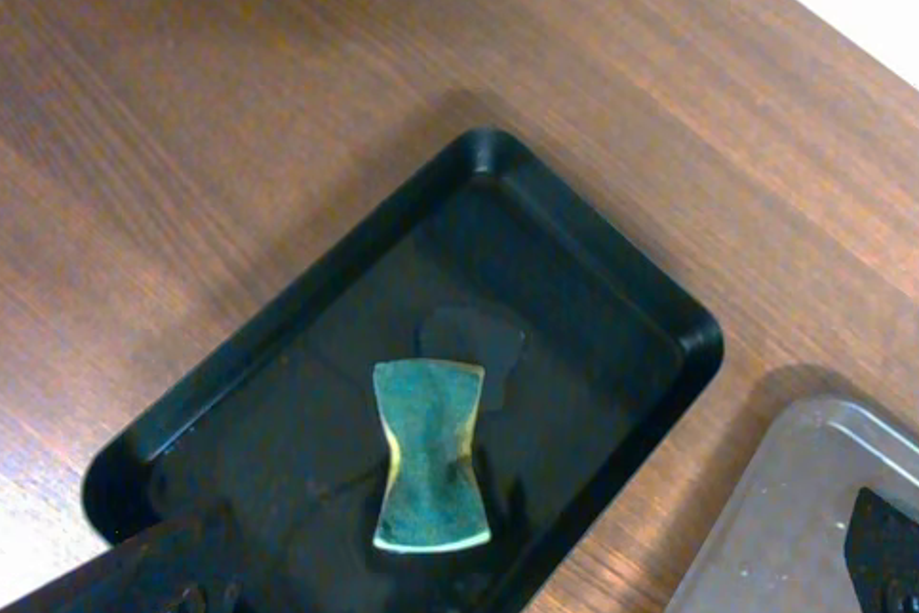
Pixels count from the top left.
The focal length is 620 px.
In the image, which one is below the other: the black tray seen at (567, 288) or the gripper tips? The gripper tips appear below the black tray seen at (567, 288) in the image.
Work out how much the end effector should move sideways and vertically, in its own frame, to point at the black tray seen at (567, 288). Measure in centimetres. To center the black tray seen at (567, 288) on the tool axis, the gripper moves 1.1 centimetres to the right and 7.8 centimetres down.
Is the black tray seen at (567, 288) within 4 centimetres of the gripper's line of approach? Nope.
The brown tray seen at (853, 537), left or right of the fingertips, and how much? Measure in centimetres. My estimate is 4.8 centimetres to the right.
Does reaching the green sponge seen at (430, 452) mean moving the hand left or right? Hmm, left.
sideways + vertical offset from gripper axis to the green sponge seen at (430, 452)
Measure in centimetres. Go 5.8 centimetres to the left and 12.4 centimetres down.
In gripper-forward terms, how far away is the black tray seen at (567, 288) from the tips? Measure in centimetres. Around 26.2 centimetres forward.
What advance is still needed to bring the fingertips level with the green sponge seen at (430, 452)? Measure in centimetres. Approx. 16.9 centimetres.
